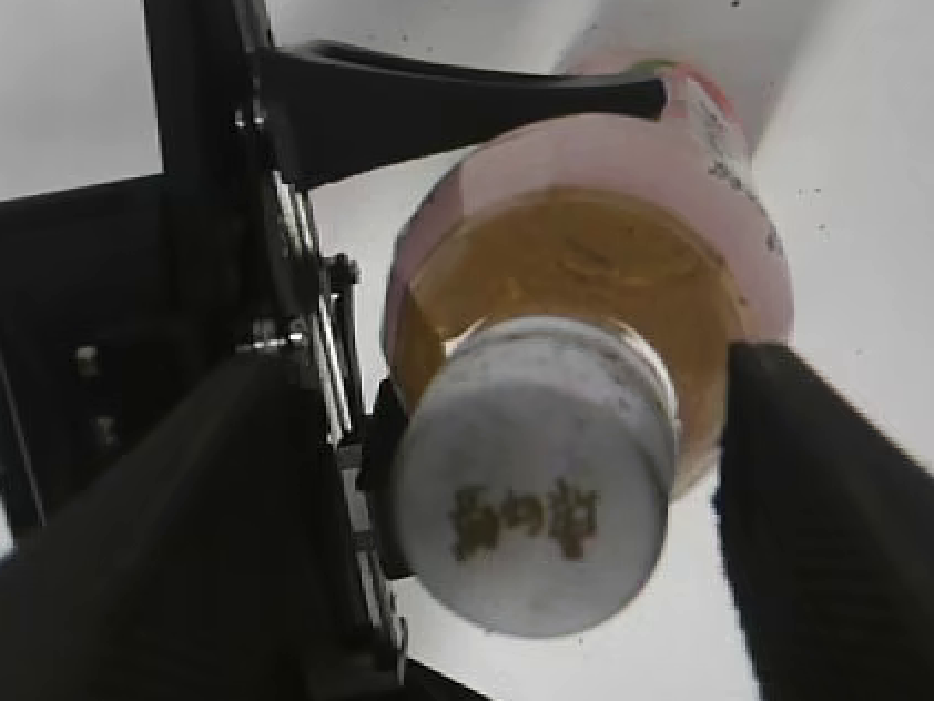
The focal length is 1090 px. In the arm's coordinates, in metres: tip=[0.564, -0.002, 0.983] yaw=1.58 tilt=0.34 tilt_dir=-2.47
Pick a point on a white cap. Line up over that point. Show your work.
White cap: at (535, 464)
Going straight down, the gripper lands at: (507, 429)
Error right in the picture ≈ 0.006 m
Error up in the picture ≈ 0.004 m
Picture right, in the arm's axes = (cos(yaw), sin(yaw)) = (cos(1.58), sin(1.58)) = (-0.009, 1.000)
Picture up, in the arm's axes = (-sin(yaw), cos(yaw)) = (-1.000, -0.009)
Move = error right × picture right + error up × picture up = 0.006 × (-0.009, 1.000) + 0.004 × (-1.000, -0.009) = (-0.004, 0.006) m
Goal = tip + move = (0.564, -0.002) + (-0.004, 0.006) = (0.560, 0.004) m
Length of the move = √((-0.004)² + 0.006²) = 0.007 m
Lined up before moving (within 0.02 m)? 0.007 < 0.02, so yes
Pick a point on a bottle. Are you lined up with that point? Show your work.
Bottle: at (580, 276)
Going straight down, the gripper lands at: (507, 429)
Error right in the picture ≈ 0.005 m
Error up in the picture ≈ 0.014 m
Picture right, in the arm's axes = (cos(yaw), sin(yaw)) = (cos(1.58), sin(1.58)) = (-0.009, 1.000)
Picture up, in the arm's axes = (-sin(yaw), cos(yaw)) = (-1.000, -0.009)
Move = error right × picture right + error up × picture up = 0.005 × (-0.009, 1.000) + 0.014 × (-1.000, -0.009) = (-0.014, 0.005) m
Goal = tip + move = (0.564, -0.002) + (-0.014, 0.005) = (0.550, 0.003) m
Length of the move = √((-0.014)² + 0.005²) = 0.015 m
Lined up (within 0.02 m)? 0.015 < 0.02, so yes
